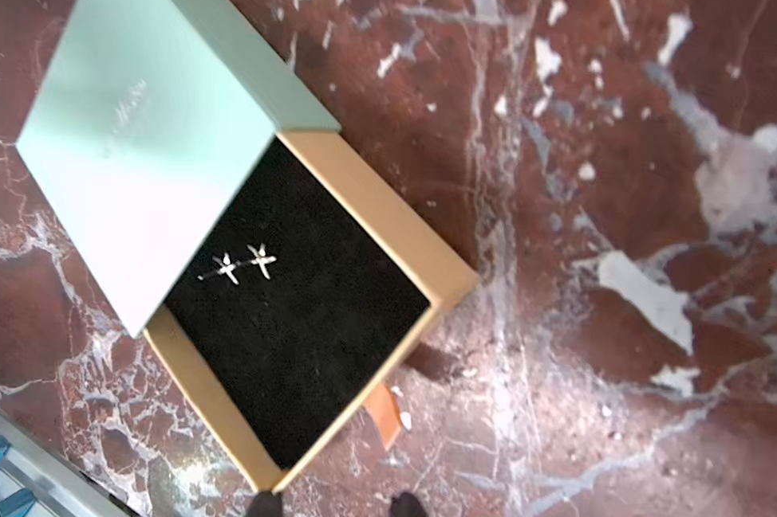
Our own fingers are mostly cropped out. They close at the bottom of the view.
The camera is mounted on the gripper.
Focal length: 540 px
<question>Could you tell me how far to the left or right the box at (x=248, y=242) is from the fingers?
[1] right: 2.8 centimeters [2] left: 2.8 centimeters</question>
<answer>2</answer>
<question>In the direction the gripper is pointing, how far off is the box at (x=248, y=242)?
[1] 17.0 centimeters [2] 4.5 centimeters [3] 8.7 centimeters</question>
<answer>3</answer>
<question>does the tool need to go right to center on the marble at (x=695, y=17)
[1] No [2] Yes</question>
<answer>2</answer>
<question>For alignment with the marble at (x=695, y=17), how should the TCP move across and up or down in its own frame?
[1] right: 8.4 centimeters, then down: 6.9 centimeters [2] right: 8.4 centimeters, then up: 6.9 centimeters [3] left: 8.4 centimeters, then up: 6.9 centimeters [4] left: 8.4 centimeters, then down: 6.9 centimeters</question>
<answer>2</answer>
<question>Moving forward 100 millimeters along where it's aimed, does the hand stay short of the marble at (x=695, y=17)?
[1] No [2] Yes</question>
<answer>1</answer>
